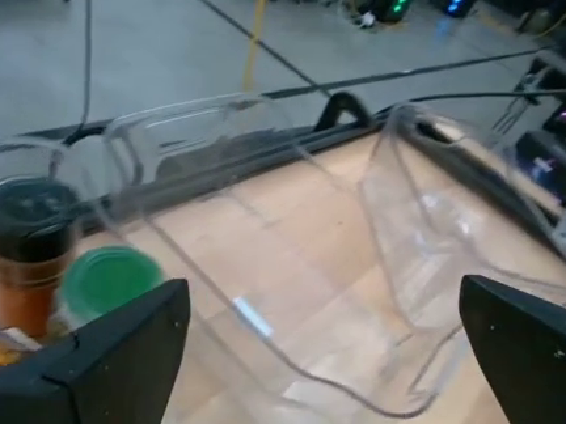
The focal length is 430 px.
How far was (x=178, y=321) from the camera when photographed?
3.83 inches

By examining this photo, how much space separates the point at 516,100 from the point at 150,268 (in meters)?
1.087

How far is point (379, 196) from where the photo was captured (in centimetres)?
52.1

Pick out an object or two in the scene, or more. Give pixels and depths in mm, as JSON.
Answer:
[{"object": "dark-lidded jar", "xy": [30, 250], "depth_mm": 201}]

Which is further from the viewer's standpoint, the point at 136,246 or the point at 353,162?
the point at 353,162

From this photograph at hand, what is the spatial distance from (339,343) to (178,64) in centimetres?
232.0

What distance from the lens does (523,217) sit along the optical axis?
1.945 feet

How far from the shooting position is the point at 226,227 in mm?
395

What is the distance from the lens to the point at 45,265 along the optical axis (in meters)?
0.211

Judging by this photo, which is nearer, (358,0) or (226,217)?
(226,217)

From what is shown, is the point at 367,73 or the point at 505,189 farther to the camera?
the point at 367,73

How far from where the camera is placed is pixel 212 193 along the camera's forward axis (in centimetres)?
42.3

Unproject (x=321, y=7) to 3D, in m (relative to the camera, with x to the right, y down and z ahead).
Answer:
(0.375, -1.987, 4.118)

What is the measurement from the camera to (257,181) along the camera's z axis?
461 millimetres

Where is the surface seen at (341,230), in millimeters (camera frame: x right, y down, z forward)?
(62, 20, 451)

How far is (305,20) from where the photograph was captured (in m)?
3.667

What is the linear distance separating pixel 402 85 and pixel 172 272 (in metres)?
3.275

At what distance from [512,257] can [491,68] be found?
471.5cm
